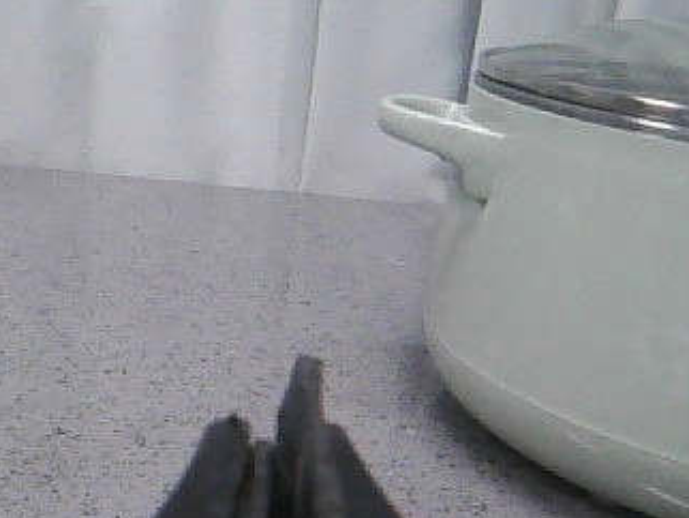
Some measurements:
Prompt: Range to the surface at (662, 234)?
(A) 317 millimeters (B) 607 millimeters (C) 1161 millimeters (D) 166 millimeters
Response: (A)

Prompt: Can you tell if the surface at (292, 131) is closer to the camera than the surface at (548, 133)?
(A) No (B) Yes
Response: (A)

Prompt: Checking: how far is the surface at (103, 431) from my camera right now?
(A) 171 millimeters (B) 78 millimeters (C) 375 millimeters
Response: (C)

